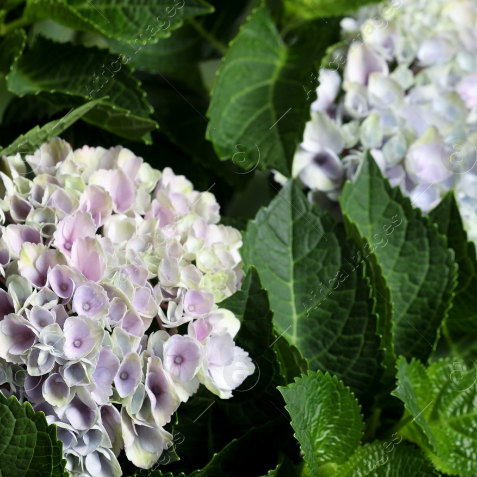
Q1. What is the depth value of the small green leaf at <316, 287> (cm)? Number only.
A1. 43.3

